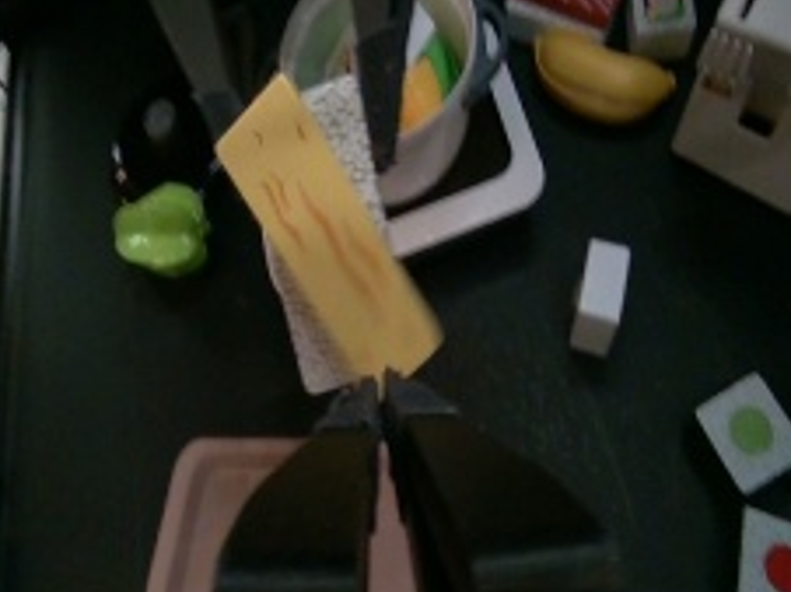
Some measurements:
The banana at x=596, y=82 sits 37 cm from the camera.
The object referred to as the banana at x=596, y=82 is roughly 8 cm long.
